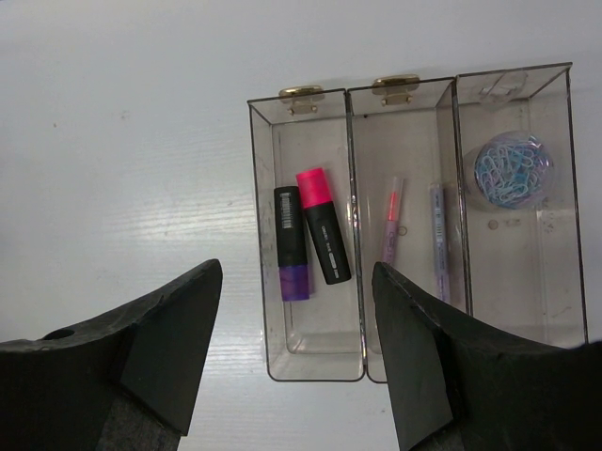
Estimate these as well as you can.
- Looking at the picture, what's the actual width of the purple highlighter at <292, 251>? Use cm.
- roughly 2.6 cm
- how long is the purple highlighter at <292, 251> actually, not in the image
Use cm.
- I'd put the purple highlighter at <292, 251> at 10.4 cm.
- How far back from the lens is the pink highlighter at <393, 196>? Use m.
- The depth is 0.336 m.
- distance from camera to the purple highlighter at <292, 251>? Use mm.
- It's 337 mm away.
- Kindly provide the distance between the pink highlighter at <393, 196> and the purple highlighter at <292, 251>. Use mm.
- Around 105 mm, point to point.
